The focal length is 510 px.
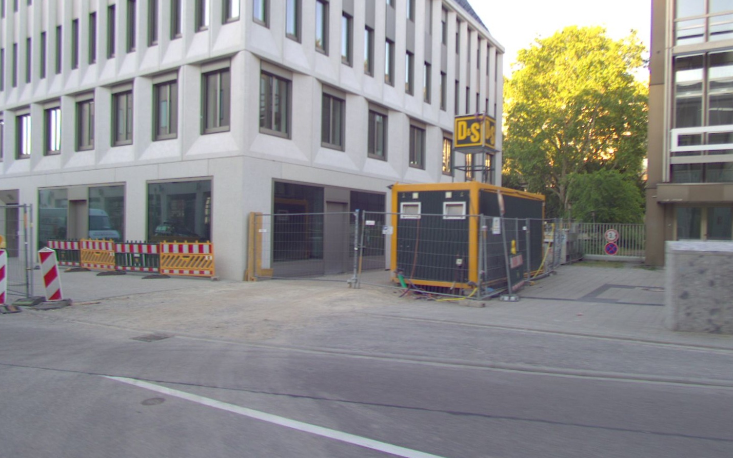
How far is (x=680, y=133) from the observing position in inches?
724

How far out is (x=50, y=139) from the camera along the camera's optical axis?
22291 mm

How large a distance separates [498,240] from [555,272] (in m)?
7.11

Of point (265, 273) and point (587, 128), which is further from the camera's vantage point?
point (587, 128)

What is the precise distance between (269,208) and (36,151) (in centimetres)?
1297

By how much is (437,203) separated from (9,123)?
21151 mm

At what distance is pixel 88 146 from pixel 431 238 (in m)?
14.8

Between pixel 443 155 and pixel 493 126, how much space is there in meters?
10.9

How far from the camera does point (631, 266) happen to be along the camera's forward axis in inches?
888

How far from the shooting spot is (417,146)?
24.7 m

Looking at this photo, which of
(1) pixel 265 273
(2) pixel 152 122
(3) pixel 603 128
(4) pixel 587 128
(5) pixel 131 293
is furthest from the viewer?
(4) pixel 587 128

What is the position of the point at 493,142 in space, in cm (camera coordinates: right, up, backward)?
(391, 256, -1550)

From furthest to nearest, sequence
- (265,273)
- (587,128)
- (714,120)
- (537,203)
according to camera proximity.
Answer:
(587,128) > (714,120) > (537,203) > (265,273)

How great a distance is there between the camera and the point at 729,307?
293 inches

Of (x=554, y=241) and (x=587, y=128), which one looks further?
(x=587, y=128)

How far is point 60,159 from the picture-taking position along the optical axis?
69.5 ft

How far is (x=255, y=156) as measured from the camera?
50.1 feet

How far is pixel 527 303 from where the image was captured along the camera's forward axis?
465 inches

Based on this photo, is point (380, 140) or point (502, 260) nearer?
point (502, 260)

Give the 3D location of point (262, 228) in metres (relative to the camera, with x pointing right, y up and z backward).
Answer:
(-3.09, 0.01, -15.42)

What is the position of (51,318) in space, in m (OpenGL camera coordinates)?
(-5.64, -1.56, -9.40)

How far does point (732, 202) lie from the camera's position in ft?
60.7

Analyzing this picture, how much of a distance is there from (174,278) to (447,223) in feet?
28.9
